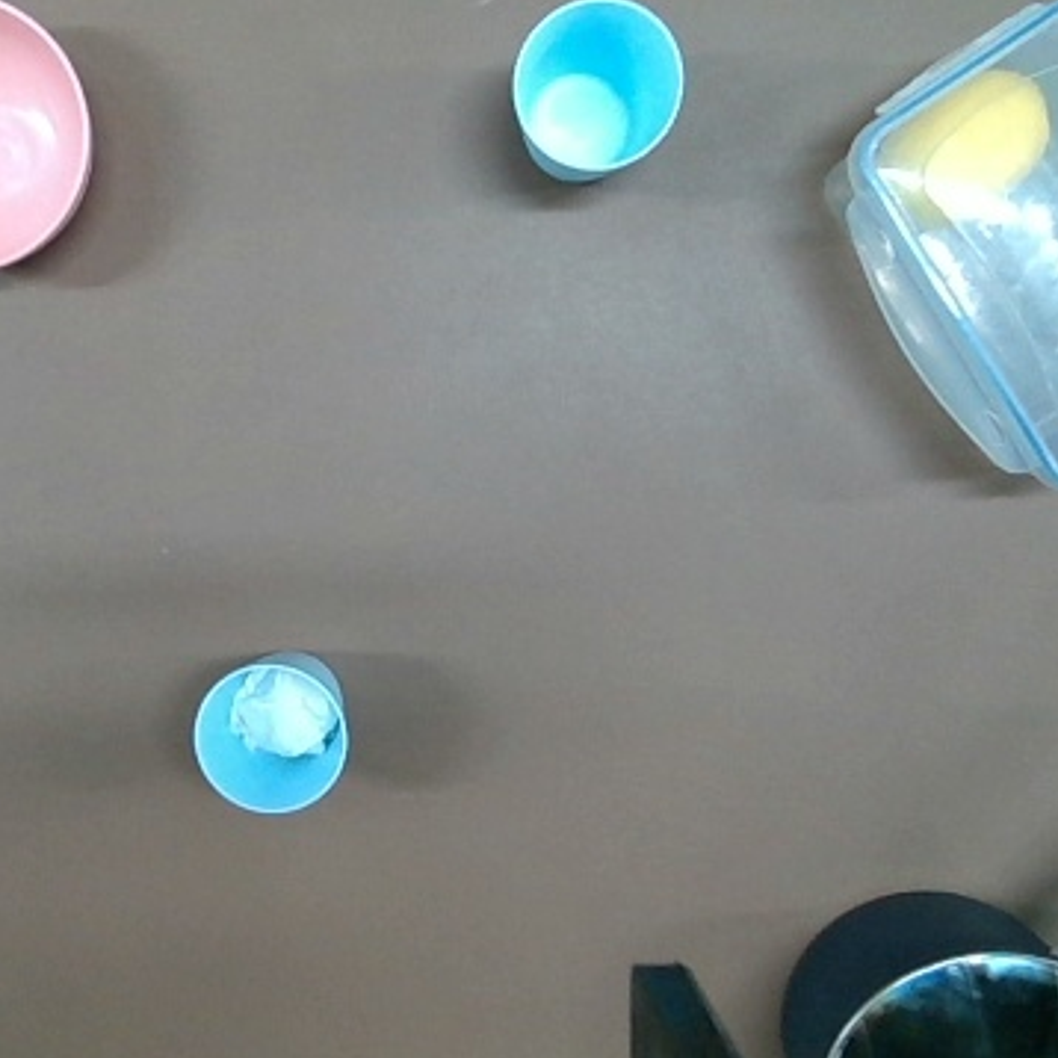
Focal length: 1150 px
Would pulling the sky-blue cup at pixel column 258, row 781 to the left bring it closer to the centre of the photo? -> no
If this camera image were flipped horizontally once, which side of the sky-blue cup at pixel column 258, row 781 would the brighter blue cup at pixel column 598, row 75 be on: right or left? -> left
